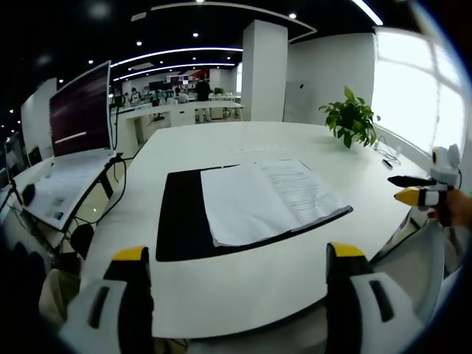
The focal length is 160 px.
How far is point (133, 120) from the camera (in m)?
2.153
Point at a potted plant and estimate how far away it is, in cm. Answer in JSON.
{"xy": [349, 119], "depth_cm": 68.3}
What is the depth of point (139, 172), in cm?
48.7
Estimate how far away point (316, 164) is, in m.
0.576
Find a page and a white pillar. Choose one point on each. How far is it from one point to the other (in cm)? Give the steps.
Page: at (246, 213), depth ≈ 33.8 cm
White pillar: at (266, 69), depth ≈ 236.6 cm
Difference across the image ≈ 215.2 cm
Depth difference = 236.6 - 33.8 = 202.8 cm
Distance = sqrt(difference across the image^2 + depth difference^2) = sqrt(215.2^2 + 202.8^2) = 295.7 cm
